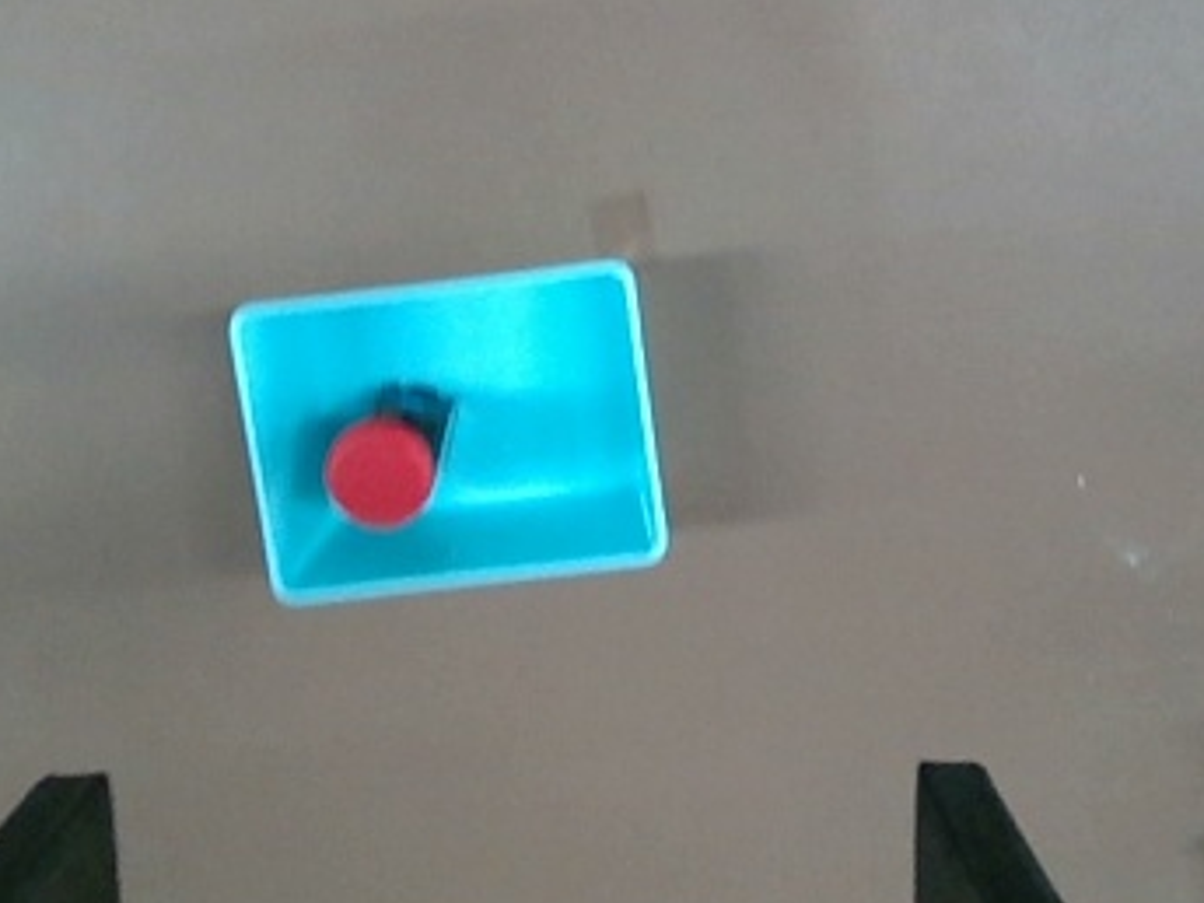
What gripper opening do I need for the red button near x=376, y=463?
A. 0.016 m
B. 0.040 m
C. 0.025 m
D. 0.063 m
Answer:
B.
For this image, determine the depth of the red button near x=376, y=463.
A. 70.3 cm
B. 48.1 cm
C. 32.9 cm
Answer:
B.
